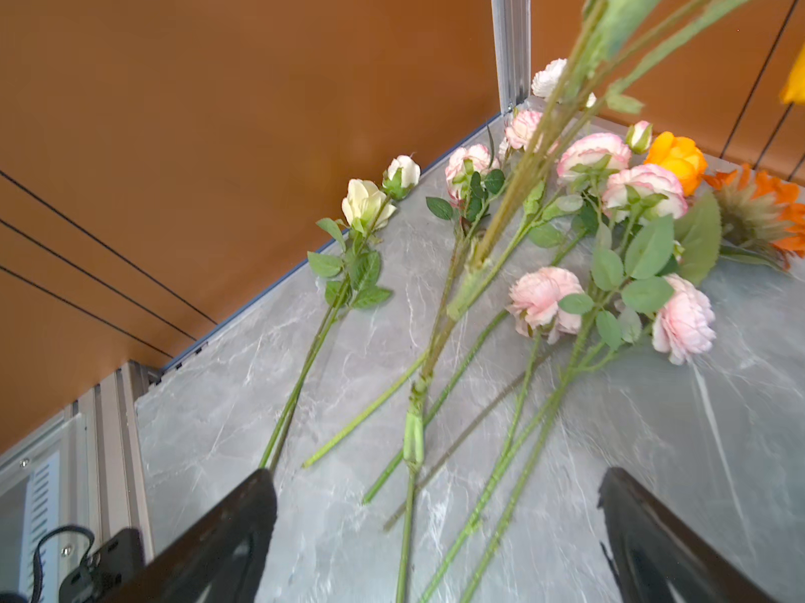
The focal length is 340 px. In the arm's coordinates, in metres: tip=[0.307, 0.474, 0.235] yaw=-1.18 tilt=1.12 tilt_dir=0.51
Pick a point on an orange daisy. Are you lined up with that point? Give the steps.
Orange daisy: at (767, 227)
Spot straight below the gripper: (500, 532)
Offset right in the picture ≈ 0.263 m
Offset up in the picture ≈ 0.204 m
Picture right, in the arm's axes = (cos(yaw), sin(yaw)) = (cos(-1.18), sin(-1.18)) = (0.381, -0.925)
Picture up, in the arm's axes = (-sin(yaw), cos(yaw)) = (0.925, 0.381)
Move = offset right × picture right + offset up × picture up = 0.263 × (0.381, -0.925) + 0.204 × (0.925, 0.381) = (0.289, -0.166) m
Target = tip + move = (0.307, 0.474) + (0.289, -0.166) = (0.596, 0.308) m
Length of the move = √(0.289² + (-0.166)²) = 0.333 m
Lined up (within 0.02 m)? 0.333 ≥ 0.02, so no
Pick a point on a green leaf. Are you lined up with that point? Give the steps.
Green leaf: at (646, 294)
Spot straight below the gripper: (500, 532)
Offset right in the picture ≈ 0.143 m
Offset up in the picture ≈ 0.150 m
Picture right, in the arm's axes = (cos(yaw), sin(yaw)) = (cos(-1.18), sin(-1.18)) = (0.381, -0.925)
Picture up, in the arm's axes = (-sin(yaw), cos(yaw)) = (0.925, 0.381)
Move = offset right × picture right + offset up × picture up = 0.143 × (0.381, -0.925) + 0.150 × (0.925, 0.381) = (0.193, -0.075) m
Target = tip + move = (0.307, 0.474) + (0.193, -0.075) = (0.500, 0.399) m
Length of the move = √(0.193² + (-0.075)²) = 0.207 m
Lined up (within 0.02 m)? 0.207 ≥ 0.02, so no
